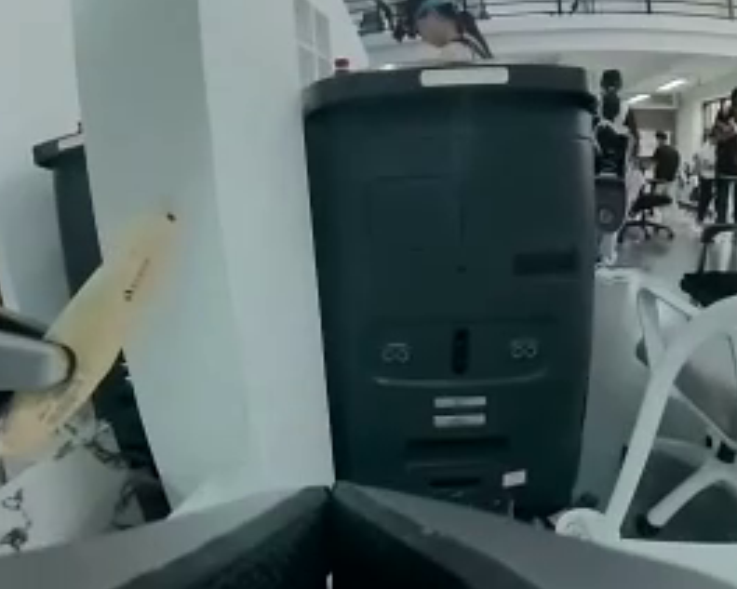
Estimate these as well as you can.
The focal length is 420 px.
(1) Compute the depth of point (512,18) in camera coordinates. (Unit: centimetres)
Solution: That's 480.0 centimetres.
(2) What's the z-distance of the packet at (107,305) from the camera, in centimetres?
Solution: About 21.4 centimetres.
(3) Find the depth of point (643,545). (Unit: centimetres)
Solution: The camera is 38.3 centimetres from point (643,545).
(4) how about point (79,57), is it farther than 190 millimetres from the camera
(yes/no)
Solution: yes
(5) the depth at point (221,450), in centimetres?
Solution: 55.0 centimetres.
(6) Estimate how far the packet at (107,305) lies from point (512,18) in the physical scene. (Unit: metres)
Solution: approx 6.182 metres
